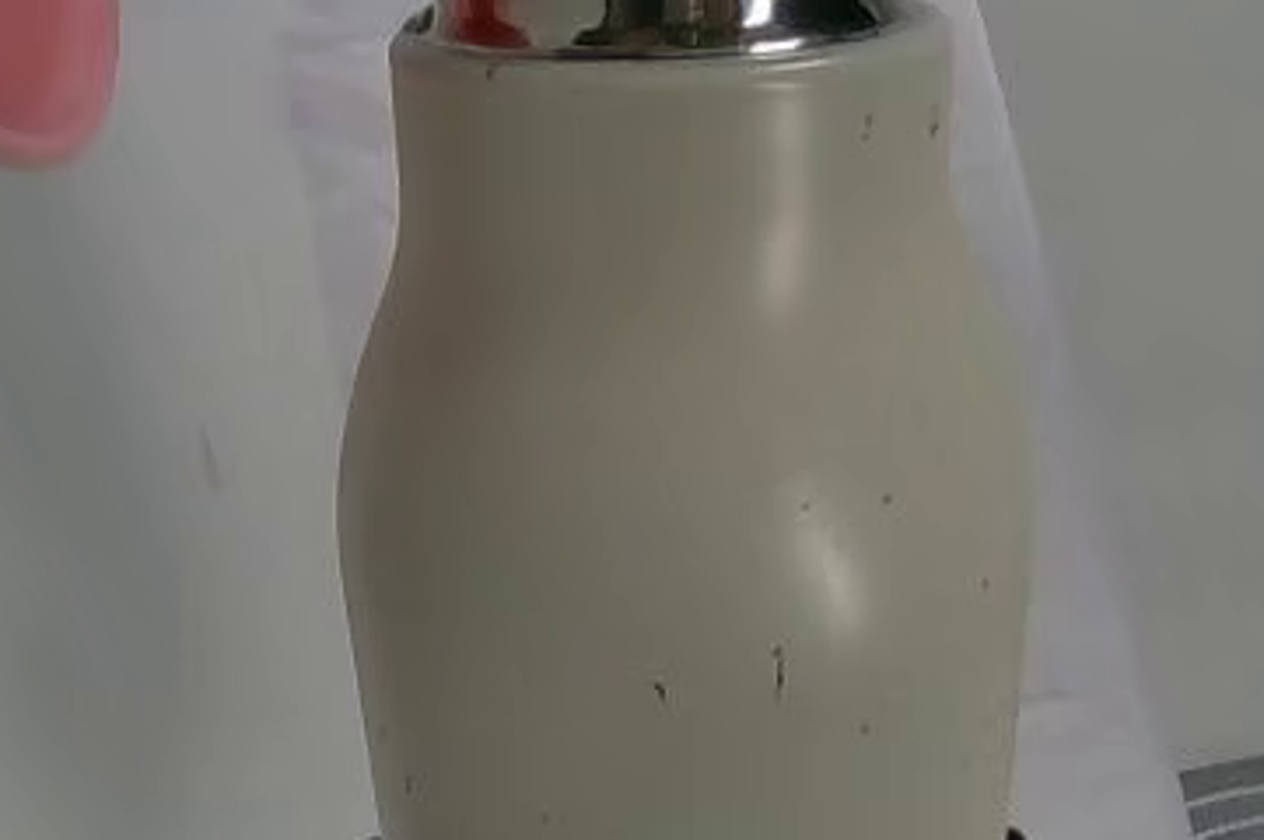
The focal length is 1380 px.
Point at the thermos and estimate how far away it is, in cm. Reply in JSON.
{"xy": [698, 617], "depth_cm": 11.7}
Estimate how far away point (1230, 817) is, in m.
0.789
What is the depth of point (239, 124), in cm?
49.0
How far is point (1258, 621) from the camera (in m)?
0.799
